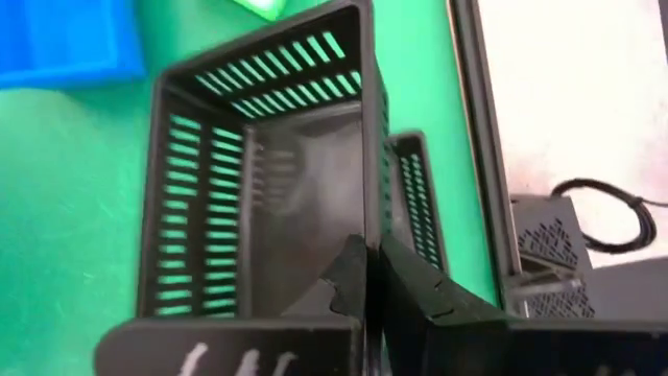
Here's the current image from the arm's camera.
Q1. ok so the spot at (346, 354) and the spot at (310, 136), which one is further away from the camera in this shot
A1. spot at (310, 136)

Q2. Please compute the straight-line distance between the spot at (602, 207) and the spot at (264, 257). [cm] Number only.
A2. 138.6

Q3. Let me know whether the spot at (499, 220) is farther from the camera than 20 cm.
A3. yep

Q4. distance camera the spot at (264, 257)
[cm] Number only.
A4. 18.2

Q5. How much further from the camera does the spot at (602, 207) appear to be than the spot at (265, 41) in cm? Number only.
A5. 102.4

